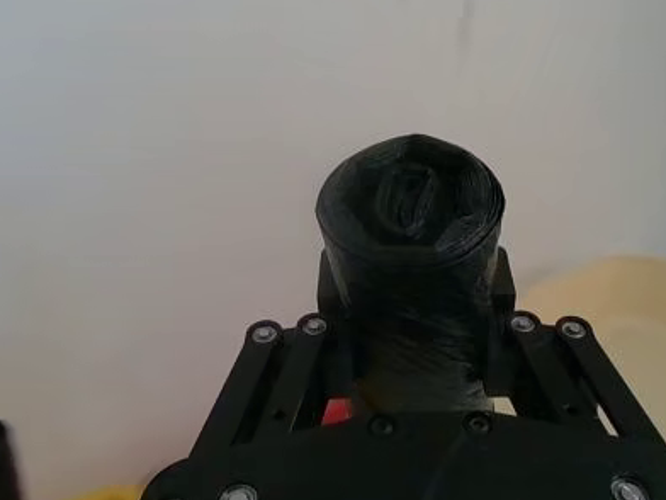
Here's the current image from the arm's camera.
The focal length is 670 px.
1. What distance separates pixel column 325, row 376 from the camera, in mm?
157 mm.
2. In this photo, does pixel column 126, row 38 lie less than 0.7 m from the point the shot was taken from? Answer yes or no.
Yes.
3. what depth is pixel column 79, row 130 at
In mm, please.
399 mm.
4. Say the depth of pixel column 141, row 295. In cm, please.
44.5 cm.
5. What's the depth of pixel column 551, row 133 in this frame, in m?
0.624 m.
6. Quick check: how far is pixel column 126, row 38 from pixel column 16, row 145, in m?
0.087 m.
